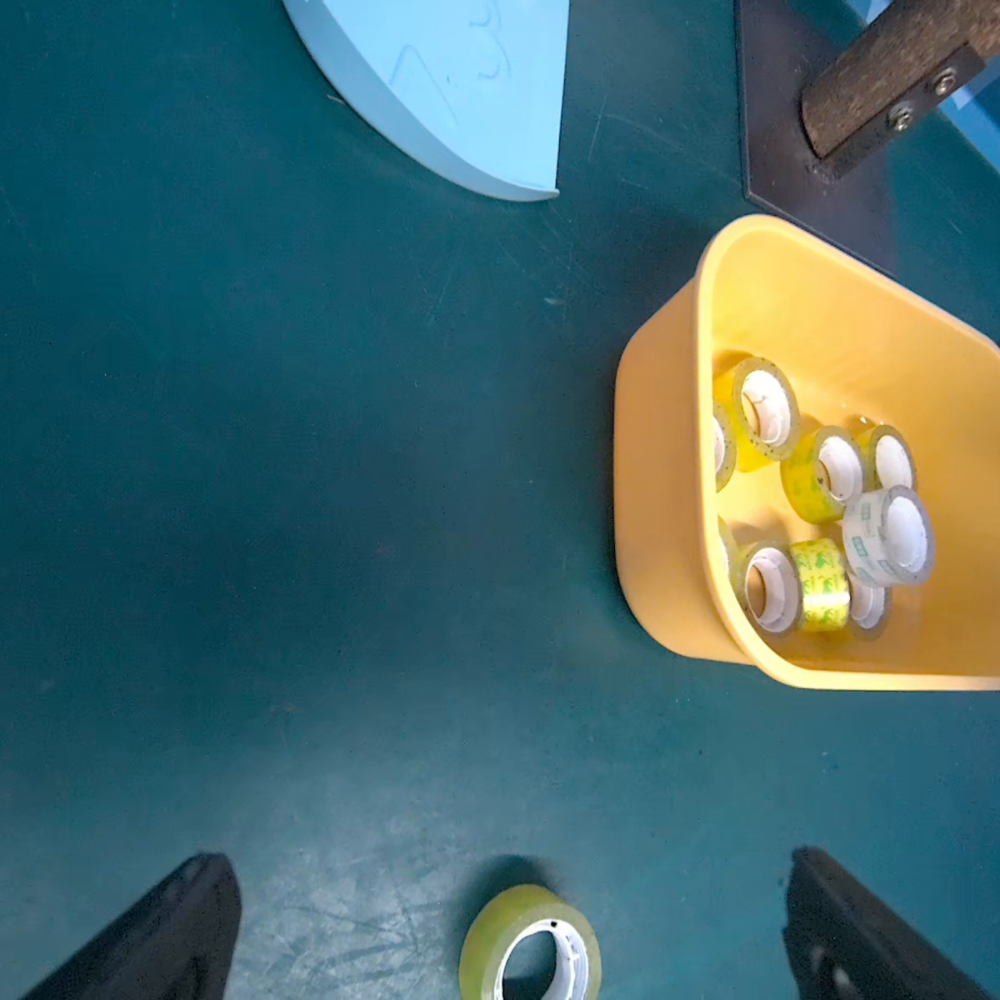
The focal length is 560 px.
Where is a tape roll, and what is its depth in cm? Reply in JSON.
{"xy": [885, 518], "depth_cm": 25.7}
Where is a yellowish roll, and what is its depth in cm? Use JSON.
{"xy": [818, 560], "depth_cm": 24.0}
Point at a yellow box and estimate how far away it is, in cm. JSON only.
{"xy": [874, 356], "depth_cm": 28.2}
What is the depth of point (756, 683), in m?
0.259
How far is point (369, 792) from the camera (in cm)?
17.5
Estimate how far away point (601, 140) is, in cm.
25.8
